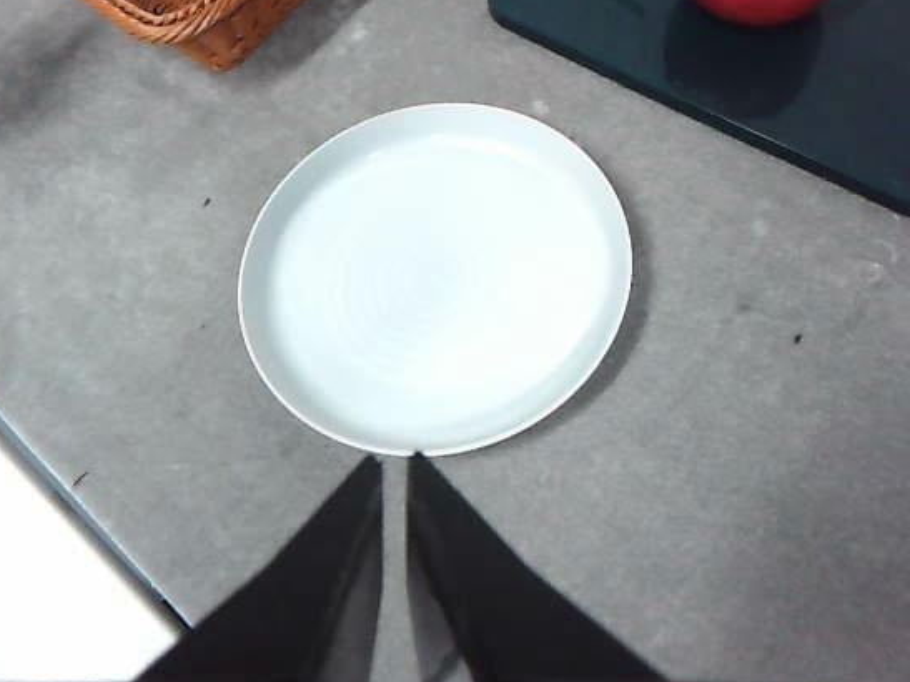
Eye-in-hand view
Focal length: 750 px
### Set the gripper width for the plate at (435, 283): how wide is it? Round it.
18 cm

